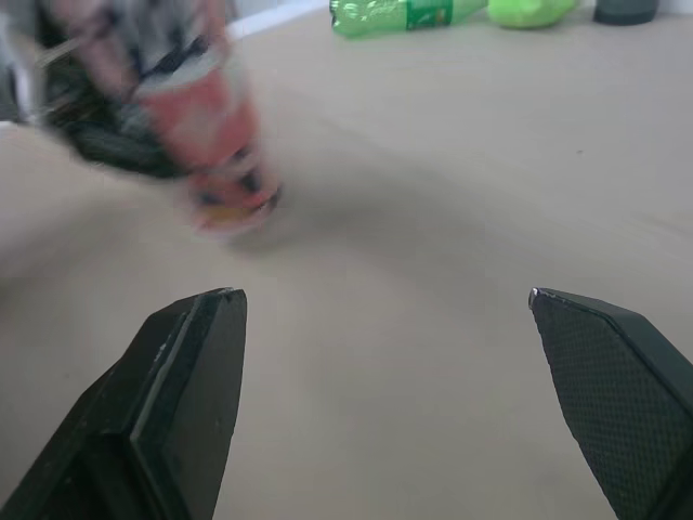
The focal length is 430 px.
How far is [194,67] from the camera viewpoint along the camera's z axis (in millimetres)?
195

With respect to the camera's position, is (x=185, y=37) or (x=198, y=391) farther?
(x=185, y=37)

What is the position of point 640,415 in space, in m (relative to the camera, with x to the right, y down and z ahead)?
(0.045, 0.024, 0.064)

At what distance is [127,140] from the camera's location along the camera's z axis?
22.2 cm

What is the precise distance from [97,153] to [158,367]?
211mm

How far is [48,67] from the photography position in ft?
0.69

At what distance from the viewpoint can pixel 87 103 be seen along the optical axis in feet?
0.72

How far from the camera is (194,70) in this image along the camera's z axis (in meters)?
0.20

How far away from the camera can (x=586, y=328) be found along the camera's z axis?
78mm

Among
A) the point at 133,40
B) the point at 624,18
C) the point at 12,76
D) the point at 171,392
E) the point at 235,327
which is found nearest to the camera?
the point at 171,392

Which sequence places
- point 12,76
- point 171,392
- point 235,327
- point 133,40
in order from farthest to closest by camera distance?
point 12,76
point 133,40
point 235,327
point 171,392

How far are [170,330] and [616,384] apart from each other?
0.241 ft

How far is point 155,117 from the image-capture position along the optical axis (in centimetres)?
20.7

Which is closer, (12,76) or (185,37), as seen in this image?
(185,37)

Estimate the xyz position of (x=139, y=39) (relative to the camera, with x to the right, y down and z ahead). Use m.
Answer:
(-0.091, -0.096, 0.182)

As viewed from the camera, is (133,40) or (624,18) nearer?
(133,40)

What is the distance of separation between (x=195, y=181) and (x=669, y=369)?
0.763ft

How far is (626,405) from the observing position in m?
0.07

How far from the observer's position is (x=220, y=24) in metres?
0.20

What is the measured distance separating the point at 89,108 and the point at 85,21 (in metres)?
0.05

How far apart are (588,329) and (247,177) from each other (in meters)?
0.21

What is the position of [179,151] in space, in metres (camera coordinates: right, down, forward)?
(-0.090, -0.058, 0.223)
